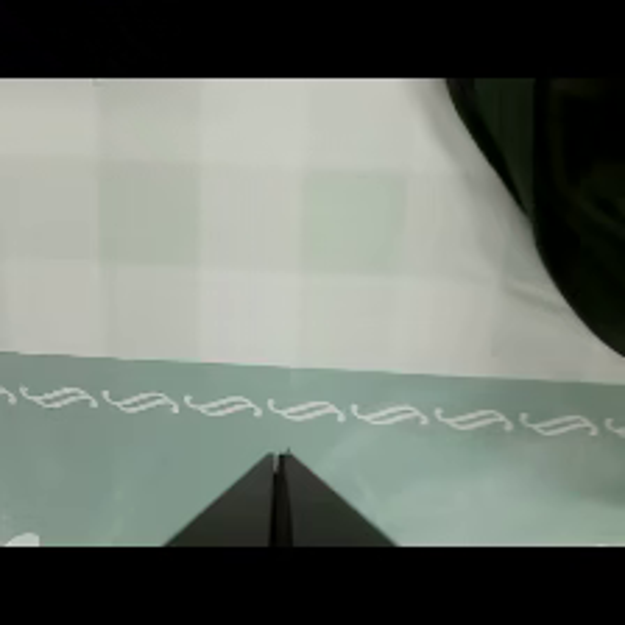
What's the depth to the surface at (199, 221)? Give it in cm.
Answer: Approximately 25.8 centimeters.
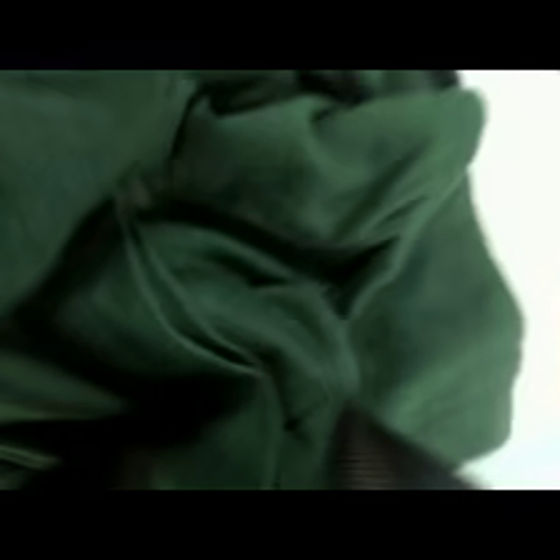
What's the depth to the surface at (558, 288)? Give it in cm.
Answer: Approximately 20.8 centimeters.
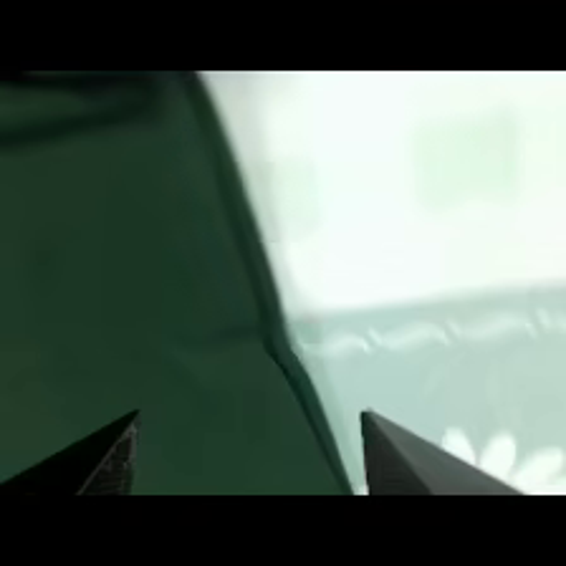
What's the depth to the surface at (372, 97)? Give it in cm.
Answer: Approximately 24.7 centimeters.
